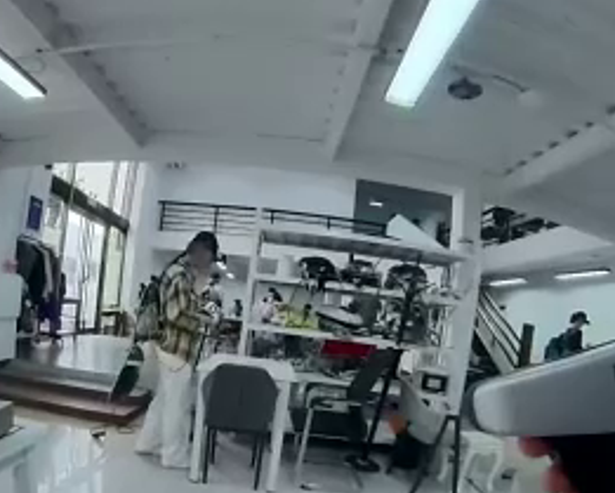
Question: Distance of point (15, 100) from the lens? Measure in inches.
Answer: 112.0 in

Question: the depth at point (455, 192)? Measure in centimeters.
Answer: 403.0 cm

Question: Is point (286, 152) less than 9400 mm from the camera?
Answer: Yes

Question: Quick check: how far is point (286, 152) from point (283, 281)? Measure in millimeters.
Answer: 1523 mm

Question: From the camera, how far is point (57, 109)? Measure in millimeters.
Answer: 3124 mm

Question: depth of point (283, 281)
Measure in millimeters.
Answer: 3050 mm

